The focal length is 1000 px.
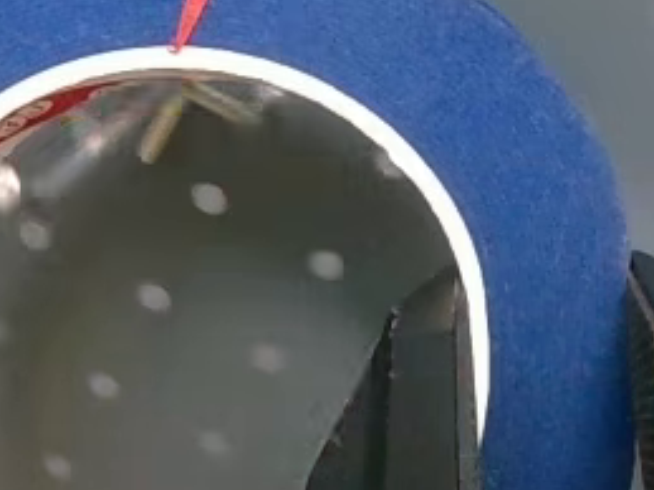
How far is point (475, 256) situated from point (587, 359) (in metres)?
0.019

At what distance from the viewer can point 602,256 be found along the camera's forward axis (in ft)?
0.394

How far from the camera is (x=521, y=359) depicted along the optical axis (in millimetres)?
117

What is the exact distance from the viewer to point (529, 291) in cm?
11.7

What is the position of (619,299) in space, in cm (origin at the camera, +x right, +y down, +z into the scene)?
(3.7, 0.7, 12.1)

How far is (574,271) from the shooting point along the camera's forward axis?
11.9cm

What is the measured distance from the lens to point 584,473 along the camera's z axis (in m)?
0.118

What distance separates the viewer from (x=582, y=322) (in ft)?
0.389

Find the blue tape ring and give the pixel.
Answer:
(150, 364)

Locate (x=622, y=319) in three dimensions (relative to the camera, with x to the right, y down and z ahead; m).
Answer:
(0.037, 0.009, 0.120)

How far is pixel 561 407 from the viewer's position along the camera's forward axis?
118 mm

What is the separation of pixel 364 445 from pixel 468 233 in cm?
3.2

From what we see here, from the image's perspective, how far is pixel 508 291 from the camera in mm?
117
